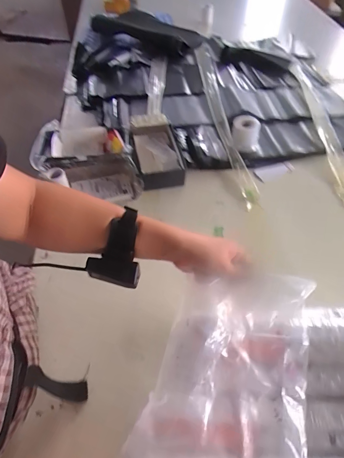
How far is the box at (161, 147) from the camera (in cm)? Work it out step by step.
Opposite edges: (144, 114), (169, 188)
Real span: about 19.9 cm
Span in the image = sqrt((169 - 144)^2 + (188 - 114)^2) = 78 px
Focal length: about 300 px
Depth = focal length * real span / span in the image = 300 * 19.9 / 78 = 76.5 cm
